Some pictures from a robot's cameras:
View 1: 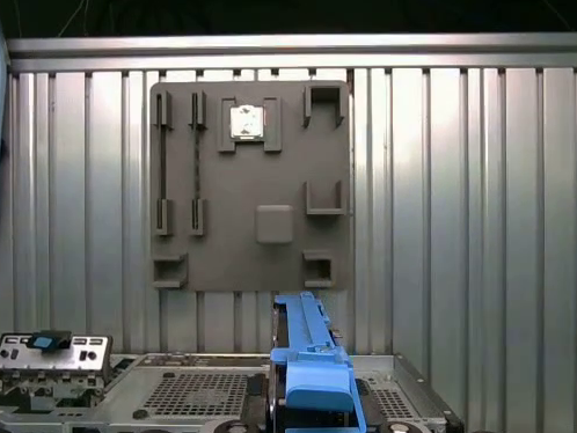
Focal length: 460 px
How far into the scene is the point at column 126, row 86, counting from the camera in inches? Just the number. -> 19.1
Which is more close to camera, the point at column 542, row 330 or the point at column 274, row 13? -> point at column 542, row 330
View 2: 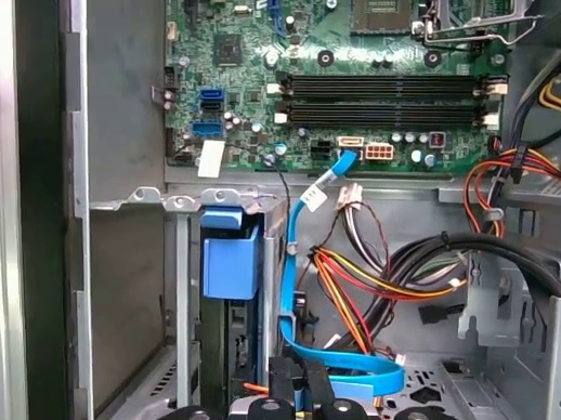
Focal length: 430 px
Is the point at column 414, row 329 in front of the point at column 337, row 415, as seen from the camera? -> Nope.
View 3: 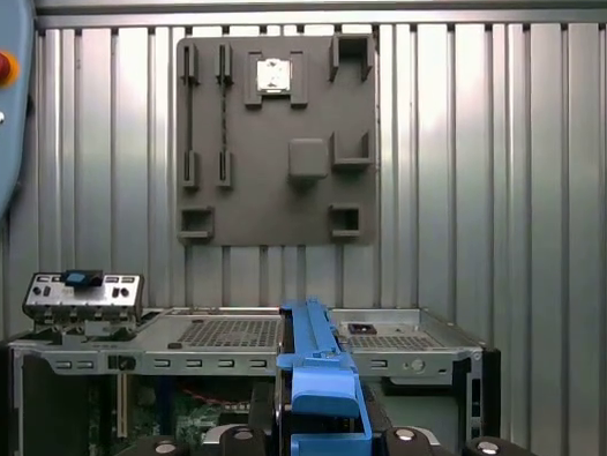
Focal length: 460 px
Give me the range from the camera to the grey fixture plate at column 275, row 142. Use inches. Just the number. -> 18.6
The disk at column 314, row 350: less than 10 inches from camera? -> Yep.
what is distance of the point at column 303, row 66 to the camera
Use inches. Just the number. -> 18.3
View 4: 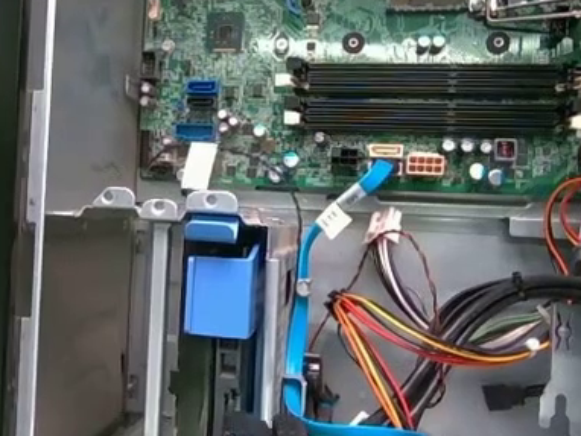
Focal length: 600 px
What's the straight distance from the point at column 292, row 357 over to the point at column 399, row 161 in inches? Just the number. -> 4.7
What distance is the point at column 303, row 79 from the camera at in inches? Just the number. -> 12.7
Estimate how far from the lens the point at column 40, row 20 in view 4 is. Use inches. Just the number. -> 7.5
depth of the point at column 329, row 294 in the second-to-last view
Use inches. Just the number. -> 19.0
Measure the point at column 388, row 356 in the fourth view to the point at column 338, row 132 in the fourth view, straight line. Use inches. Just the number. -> 4.9
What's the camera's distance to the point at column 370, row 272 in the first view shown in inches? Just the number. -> 19.1
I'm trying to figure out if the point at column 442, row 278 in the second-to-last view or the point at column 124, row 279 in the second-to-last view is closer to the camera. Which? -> point at column 124, row 279 in the second-to-last view
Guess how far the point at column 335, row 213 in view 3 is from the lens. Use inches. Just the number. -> 18.1
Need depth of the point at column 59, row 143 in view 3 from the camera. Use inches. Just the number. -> 18.8
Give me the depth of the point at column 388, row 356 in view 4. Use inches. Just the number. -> 13.1
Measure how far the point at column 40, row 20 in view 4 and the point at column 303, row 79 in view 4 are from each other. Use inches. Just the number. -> 6.3
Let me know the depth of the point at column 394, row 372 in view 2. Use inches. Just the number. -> 6.8
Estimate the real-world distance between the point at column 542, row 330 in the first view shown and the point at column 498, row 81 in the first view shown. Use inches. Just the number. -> 10.5
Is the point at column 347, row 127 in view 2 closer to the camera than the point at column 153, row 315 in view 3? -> Yep.
